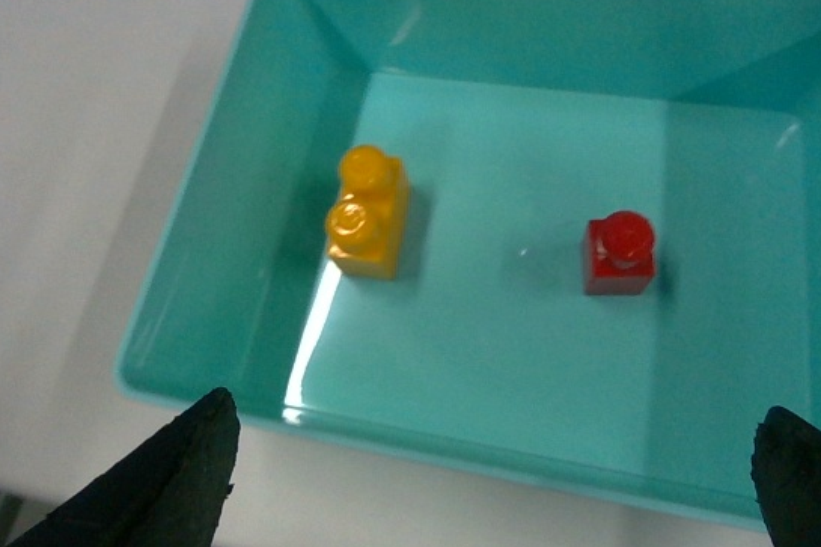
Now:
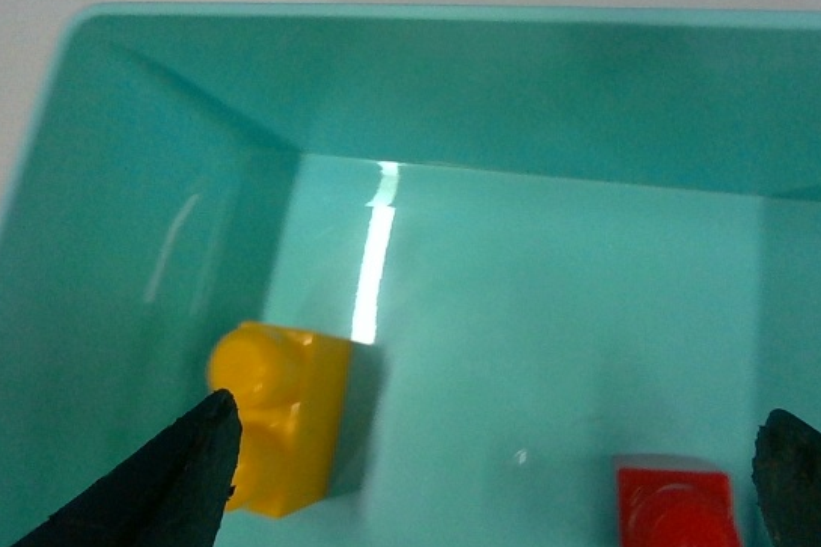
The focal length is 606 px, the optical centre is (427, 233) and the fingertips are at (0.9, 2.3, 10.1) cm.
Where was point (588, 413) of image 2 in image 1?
[563, 221]
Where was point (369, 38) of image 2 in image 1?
out of view
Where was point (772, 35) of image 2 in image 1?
out of view
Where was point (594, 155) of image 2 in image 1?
[561, 69]
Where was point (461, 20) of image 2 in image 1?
out of view
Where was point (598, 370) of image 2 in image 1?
[569, 197]
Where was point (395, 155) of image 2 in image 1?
[431, 74]
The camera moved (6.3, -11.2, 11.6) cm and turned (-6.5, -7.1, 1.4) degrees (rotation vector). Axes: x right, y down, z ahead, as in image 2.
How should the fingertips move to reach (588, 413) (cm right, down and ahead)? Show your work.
Same point in image 1: (563, 221)
Lens distortion: small
With the camera's turn undone = (563, 221) rotated by (6.5, 7.1, -1.4) degrees = (645, 146)
Disparity in y = 146 − 413 = -267 px
Pixels from centre = 146 − 233 = -87 px
Depth = (focal length × move down − pixels from centre × move ahead) / disparity = (606 × (-11.2) − (-87) × 11.6) / (-267) = (-6787.2 − (-1009.2)) / (-267) = -5778 / (-267) = 21.6 cm
Right of the camera = (x − centre x) × depth / focal length = (588 − 427) × 21.6 / 606 = 5.7 cm
Down from the camera = (y − centre y) × depth / focal length = (413 − 233) × 21.6 / 606 = 6.4 cm
From the fingertips = (right, down, depth) − fingertips = (5.7, 6.4, 21.6) − (0.9, 2.3, 10.1) = (4.8, 4.1, 11.5) cm
If I closed now, would that point be between the fingertips? no
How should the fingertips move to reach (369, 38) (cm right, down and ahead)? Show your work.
Same point in image 1: out of view, so can't triangulate
Estimated depth ≈ 16.9 cm
Right of the camera = (x − centre x) × depth / focal length = (369 − 427) × 16.9 / 606 = -1.6 cm
Down from the camera = (y − centre y) × depth / focal length = (38 − 233) × 16.9 / 606 = -5.4 cm
From the fingertips = (right, down, depth) − fingertips = (-1.6, -5.4, 16.9) − (0.9, 2.3, 10.1) = (-2.5, -7.7, 6.8) cm
If I closed now, would that point be between the fingertips? no
